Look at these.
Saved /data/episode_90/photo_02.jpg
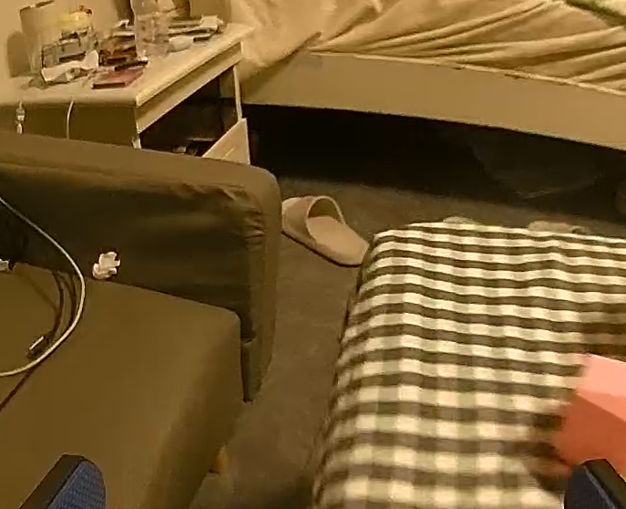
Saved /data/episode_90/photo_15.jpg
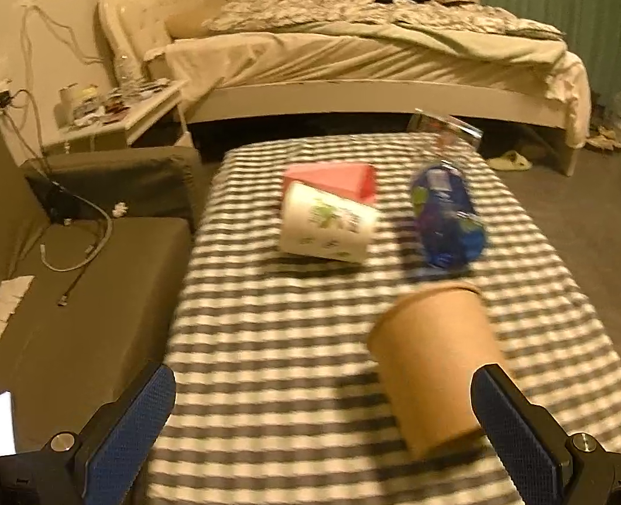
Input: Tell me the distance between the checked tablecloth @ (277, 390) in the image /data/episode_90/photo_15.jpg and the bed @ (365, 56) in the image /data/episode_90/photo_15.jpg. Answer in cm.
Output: Around 133.3 cm.
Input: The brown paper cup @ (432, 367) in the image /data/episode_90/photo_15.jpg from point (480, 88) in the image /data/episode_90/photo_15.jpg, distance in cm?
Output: It comes to 142.9 cm.
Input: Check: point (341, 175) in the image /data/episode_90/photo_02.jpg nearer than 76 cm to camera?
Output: No.
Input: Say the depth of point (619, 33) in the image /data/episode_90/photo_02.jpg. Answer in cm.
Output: It's roughly 103.2 cm from the lens.
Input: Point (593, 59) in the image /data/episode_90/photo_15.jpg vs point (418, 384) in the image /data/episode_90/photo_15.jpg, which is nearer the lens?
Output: That's point (418, 384) in the image /data/episode_90/photo_15.jpg.
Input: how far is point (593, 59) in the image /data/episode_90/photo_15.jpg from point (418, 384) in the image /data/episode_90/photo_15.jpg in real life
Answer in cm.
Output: My estimate is 364.4 cm.
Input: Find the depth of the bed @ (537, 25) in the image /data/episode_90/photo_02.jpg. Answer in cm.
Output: The bed @ (537, 25) in the image /data/episode_90/photo_02.jpg sits about 108.9 cm away.
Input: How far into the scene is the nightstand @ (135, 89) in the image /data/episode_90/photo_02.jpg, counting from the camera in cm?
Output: About 84.4 cm from the camera.
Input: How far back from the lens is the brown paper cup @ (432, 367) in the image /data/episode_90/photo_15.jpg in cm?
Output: It's roughly 18.8 cm from the lens.
